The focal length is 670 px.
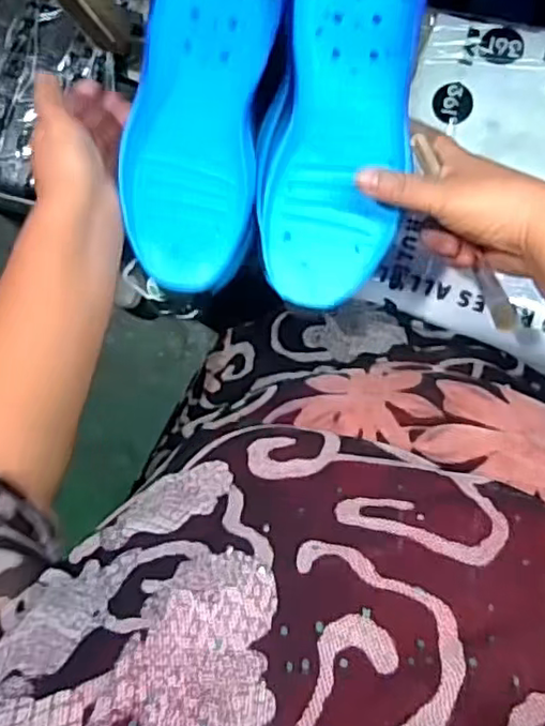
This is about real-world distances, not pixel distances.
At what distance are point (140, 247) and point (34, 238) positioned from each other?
76mm

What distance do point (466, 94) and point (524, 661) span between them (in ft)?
1.442

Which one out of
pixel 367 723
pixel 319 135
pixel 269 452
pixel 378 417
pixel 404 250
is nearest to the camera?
pixel 367 723

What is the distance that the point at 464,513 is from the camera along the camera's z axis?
0.272m

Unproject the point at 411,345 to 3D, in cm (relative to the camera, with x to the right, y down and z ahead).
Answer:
(11.1, -1.5, 53.7)

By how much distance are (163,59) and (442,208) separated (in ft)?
0.638

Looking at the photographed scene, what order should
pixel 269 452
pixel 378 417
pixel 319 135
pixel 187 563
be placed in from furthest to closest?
pixel 319 135 > pixel 378 417 > pixel 269 452 > pixel 187 563

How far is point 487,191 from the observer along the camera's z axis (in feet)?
1.284

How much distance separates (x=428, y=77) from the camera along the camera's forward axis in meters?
0.531

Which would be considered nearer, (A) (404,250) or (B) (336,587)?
(B) (336,587)

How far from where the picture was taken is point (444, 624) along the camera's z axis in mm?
238

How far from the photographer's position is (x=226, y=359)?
0.579m

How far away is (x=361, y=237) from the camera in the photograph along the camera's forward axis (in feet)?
1.477

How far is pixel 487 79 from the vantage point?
1.732 feet

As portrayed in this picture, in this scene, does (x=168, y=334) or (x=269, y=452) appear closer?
(x=269, y=452)

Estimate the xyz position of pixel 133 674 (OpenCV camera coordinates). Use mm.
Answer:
(-41, 91, 202)

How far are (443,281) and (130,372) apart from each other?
2.900 feet

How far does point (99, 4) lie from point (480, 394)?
0.369 meters

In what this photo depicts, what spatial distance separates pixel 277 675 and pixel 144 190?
0.336m

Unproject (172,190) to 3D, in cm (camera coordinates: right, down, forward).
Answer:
(-7.0, -12.1, 45.8)

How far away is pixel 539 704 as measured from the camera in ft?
0.726

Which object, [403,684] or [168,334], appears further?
[168,334]

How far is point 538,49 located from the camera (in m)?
0.523
